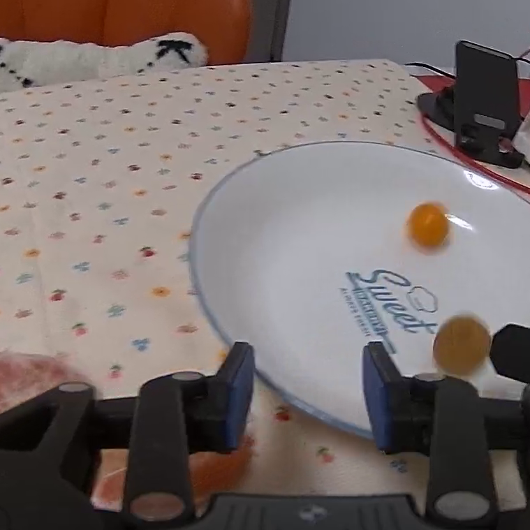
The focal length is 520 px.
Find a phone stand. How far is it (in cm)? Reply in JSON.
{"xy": [487, 100], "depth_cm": 42.4}
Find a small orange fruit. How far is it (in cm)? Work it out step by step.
Position in the image: (429, 225)
Edges: (428, 202), (428, 250)
Size in pixels = 250 - 202 = 48 px
Actual size ≈ 2.8 cm
Distance = focal length · actual size / size in pixels = 520 · 2.8 / 48 = 30.3 cm
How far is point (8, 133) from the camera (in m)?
0.345
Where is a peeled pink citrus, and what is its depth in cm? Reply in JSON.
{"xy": [2, 387], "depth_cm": 16.9}
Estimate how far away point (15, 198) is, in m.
0.285
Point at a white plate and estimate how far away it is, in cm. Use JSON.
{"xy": [288, 254], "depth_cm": 27.2}
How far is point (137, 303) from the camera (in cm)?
23.9
